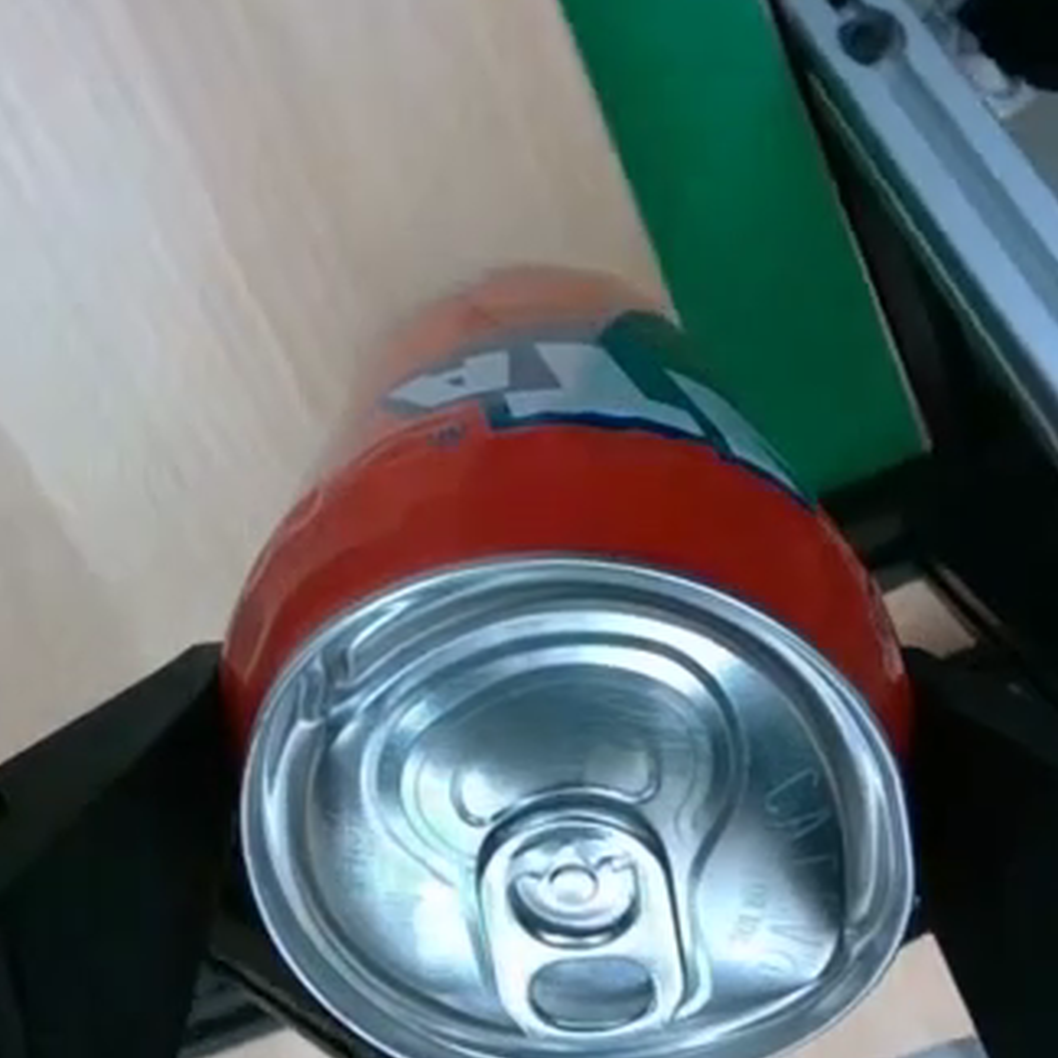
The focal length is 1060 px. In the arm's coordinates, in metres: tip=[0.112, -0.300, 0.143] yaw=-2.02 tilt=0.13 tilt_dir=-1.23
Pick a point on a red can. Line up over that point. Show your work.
Red can: at (532, 538)
Spot straight below the gripper: (559, 700)
Gap right in the image ≈ -0.006 m
Gap up in the image ≈ 0.025 m
Image right, in the arm's axes = (cos(yaw), sin(yaw)) = (cos(-2.02), sin(-2.02)) = (-0.434, -0.901)
Image up, in the arm's axes = (-sin(yaw), cos(yaw)) = (0.901, -0.434)
Move = gap right × image right + gap up × image up = -0.006 × (-0.434, -0.901) + 0.025 × (0.901, -0.434) = (0.025, -0.005) m
Goal = tip + move = (0.112, -0.300) + (0.025, -0.005) = (0.137, -0.305) m
Length of the move = √(0.025² + (-0.005)²) = 0.025 m
Lined up before the move (within 0.02 m)? 0.025 ≥ 0.02, so no
